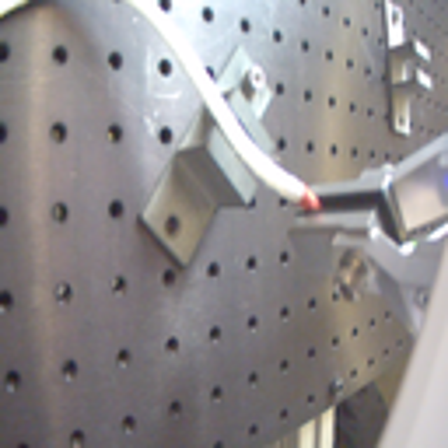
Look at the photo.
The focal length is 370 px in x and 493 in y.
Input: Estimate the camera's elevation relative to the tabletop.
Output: Roughly 15.4 centimetres
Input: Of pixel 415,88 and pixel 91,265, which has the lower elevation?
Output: Pixel 91,265
